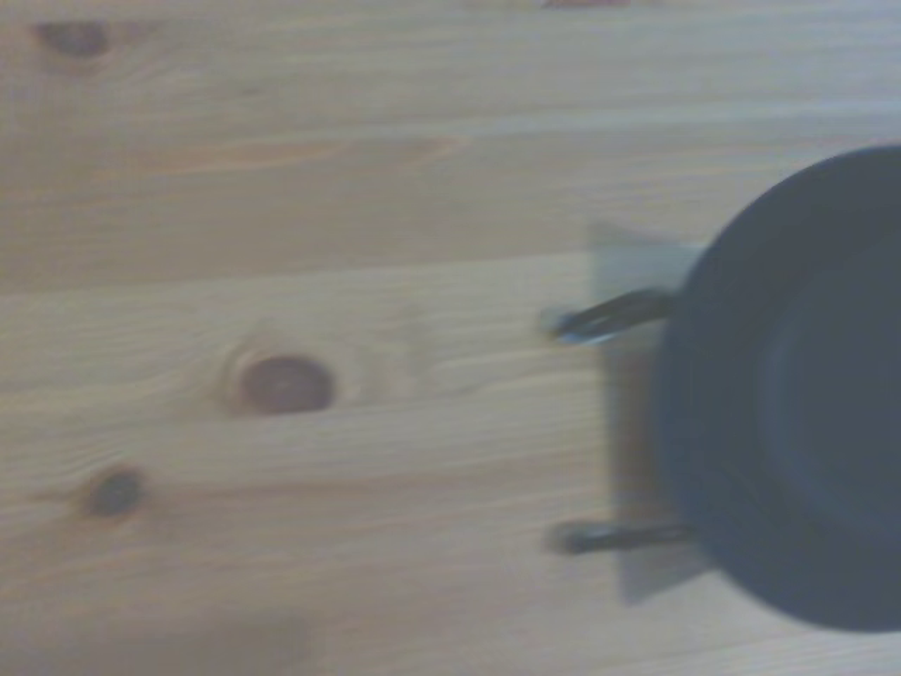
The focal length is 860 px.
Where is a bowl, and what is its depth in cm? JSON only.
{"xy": [803, 395], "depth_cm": 30.0}
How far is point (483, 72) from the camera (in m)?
0.320
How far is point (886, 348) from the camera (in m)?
0.300
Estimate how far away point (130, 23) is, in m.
0.305
